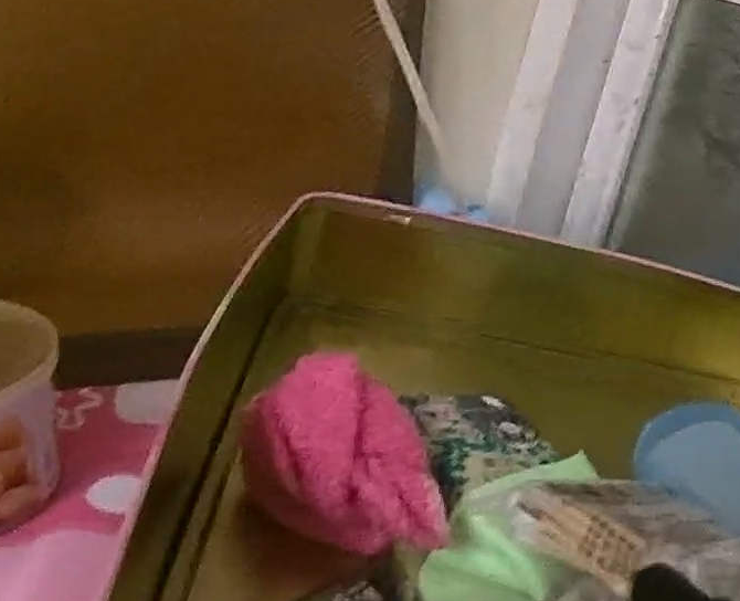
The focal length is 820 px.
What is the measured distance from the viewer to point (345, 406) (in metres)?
0.27

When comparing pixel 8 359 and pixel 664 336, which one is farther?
pixel 664 336

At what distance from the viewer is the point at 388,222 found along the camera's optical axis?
1.356 ft

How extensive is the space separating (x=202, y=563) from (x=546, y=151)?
0.45 metres

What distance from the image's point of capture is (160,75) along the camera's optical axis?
464 millimetres

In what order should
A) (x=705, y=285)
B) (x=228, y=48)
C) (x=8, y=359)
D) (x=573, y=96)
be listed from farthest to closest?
(x=573, y=96) → (x=228, y=48) → (x=705, y=285) → (x=8, y=359)

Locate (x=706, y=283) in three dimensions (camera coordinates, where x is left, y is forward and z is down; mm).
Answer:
(-177, 411, -12)

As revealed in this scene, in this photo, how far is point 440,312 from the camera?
43.3 cm

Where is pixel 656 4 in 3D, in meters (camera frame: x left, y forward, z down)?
(-0.195, 0.545, -0.220)

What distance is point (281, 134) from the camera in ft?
1.68

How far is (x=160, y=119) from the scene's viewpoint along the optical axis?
0.47 meters

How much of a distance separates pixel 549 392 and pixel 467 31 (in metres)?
0.30

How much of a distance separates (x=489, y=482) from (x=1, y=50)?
355mm

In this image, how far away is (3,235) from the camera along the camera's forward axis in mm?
457

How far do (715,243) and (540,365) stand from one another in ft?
0.61

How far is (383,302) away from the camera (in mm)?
433

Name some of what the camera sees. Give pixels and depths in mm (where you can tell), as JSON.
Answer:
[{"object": "rolled pink towel", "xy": [340, 445], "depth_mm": 263}, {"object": "gold-lined tin box", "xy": [534, 297], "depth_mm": 426}, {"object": "green cloth", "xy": [484, 550]}, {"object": "brown cushion", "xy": [137, 111], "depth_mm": 466}]

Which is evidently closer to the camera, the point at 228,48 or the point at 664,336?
the point at 664,336
